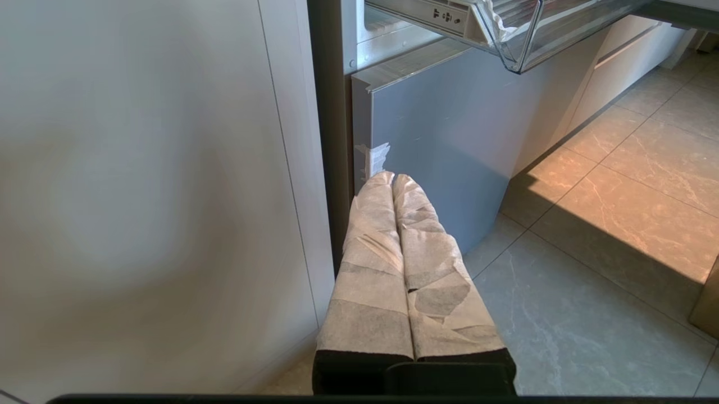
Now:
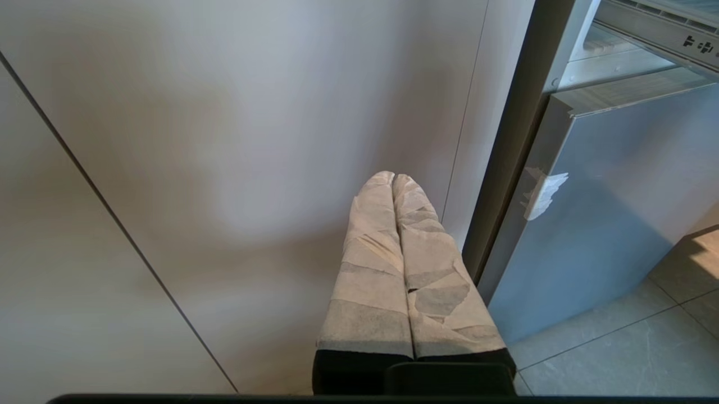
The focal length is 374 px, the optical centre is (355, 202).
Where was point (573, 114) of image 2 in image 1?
[370, 89]
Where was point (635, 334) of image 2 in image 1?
[502, 264]
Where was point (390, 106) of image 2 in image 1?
[192, 115]
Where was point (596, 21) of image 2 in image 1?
[368, 3]
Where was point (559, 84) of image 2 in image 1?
[357, 64]
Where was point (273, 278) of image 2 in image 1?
[131, 322]
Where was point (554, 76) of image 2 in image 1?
[349, 58]
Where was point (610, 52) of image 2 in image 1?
[391, 30]
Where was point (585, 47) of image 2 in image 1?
[368, 28]
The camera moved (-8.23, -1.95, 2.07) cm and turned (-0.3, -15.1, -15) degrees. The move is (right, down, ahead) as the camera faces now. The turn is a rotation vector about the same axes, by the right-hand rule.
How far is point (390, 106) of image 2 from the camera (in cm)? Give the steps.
Same point in image 1: (192, 115)
Lens distortion: small
With the camera's turn undone = (192, 115) rotated by (0.3, 15.1, 15) degrees = (324, 94)
Shift in x = 324 - 390 = -66 px
Pixels from centre = 324 - 355 = -31 px
Depth = (focal length * move right - pixels from centre * move ahead) / shift = (374 * (-8.23) - (-31) * 2.07) / (-66) = (-3078.02 - (-64.17)) / (-66) = -3013.85 / (-66) = 45.7 cm
